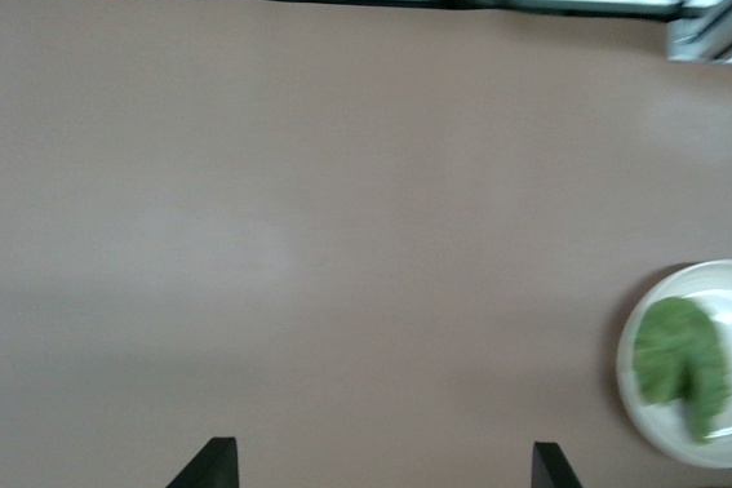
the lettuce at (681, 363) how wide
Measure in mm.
Somewhere near 105mm.
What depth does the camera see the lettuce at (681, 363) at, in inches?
It's 18.7in away.
